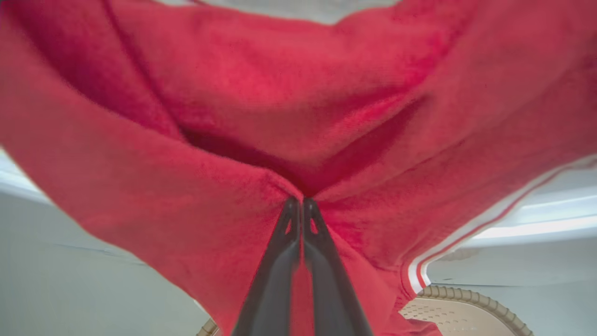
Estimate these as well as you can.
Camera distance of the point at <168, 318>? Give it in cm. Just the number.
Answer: 27.4
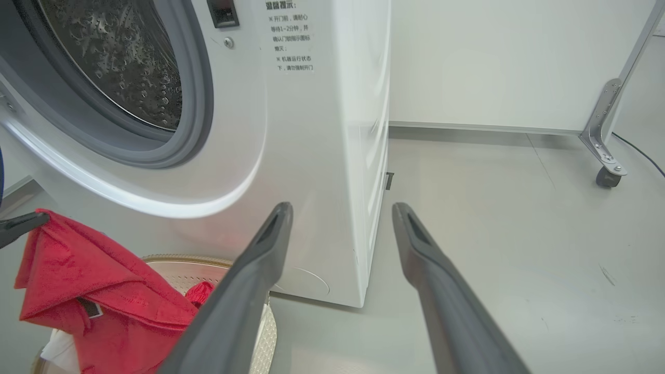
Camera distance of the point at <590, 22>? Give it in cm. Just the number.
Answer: 51.8
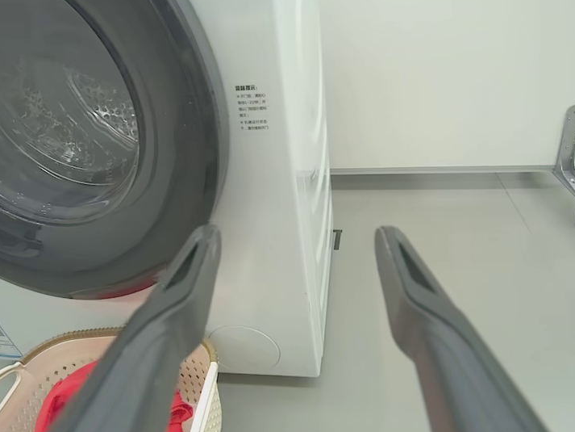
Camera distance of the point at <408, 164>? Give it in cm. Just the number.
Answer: 100.7
